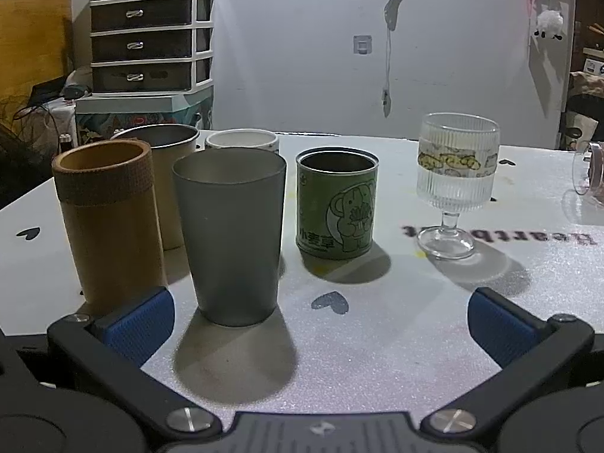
After an up-down flip of the picture, where would the brown cup at (105, 180) sit relative to the green tin cup at (337, 178): right or left?
(A) left
(B) right
(A)
Which side edge of the image is the brown cup at (105, 180) not nearer to than the green tin cup at (337, 178), left or right?
(A) right
(B) left
(A)
